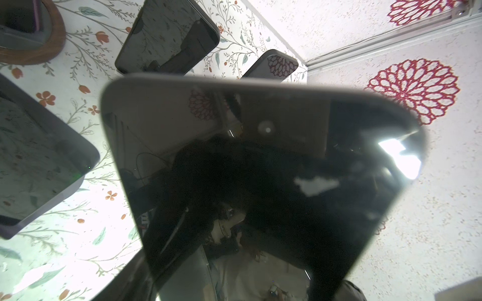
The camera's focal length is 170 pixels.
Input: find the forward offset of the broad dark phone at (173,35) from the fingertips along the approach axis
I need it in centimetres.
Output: 15.0
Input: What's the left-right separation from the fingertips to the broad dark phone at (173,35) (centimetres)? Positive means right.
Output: -5.4
